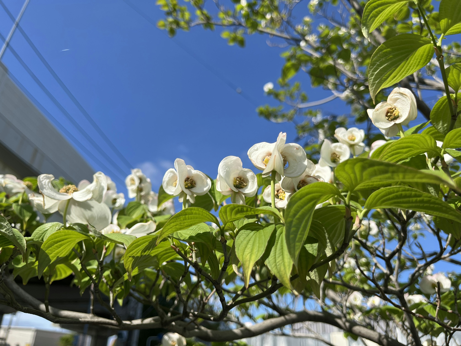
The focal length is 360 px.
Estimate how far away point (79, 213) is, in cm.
38.0
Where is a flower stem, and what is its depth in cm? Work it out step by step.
Location: (273, 188)
Endpoints: (273, 170), (273, 207)
Span in the image = 207 - 170 = 37 px
Actual span ~ 2.9 cm
Distance = focal length * actual span / span in the image = 360 * 2.9 / 37 = 28.2 cm
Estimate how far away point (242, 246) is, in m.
0.239
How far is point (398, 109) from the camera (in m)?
0.337
